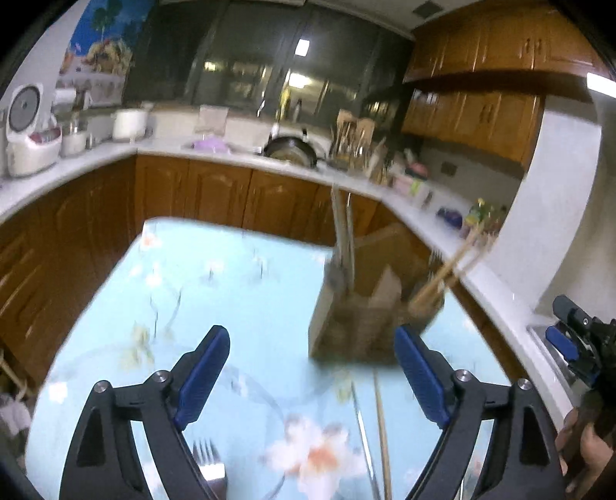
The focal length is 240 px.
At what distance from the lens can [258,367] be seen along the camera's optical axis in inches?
11.44

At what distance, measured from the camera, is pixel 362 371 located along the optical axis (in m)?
0.327

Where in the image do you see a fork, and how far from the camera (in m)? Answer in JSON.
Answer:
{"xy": [210, 462], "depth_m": 0.167}

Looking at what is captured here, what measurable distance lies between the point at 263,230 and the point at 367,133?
94.6 cm

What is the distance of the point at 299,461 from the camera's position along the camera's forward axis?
0.196 metres

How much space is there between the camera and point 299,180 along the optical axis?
1.127 meters

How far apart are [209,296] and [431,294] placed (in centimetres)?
32.7

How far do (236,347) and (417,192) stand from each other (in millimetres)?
1418

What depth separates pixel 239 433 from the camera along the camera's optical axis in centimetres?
20.7

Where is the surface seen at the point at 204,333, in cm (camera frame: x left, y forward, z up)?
(14.9, 30.7, -9.6)

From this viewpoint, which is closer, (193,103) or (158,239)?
(158,239)

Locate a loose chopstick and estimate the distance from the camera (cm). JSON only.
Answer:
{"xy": [382, 423], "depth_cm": 25.6}

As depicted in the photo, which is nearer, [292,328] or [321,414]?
[321,414]

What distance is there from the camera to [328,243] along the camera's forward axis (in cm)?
130.6

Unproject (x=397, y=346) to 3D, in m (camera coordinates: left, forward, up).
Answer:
(-0.040, 0.105, -0.039)

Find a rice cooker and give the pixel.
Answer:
[27, 139]

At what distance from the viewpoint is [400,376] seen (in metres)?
0.333

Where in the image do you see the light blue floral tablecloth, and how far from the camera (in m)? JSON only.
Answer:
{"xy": [231, 277], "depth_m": 0.427}

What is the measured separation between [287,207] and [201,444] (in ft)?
3.666

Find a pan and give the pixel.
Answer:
(291,150)

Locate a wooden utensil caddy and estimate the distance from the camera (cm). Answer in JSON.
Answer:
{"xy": [362, 319], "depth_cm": 27.7}

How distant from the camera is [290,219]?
4.035ft

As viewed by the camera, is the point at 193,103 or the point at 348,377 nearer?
the point at 348,377
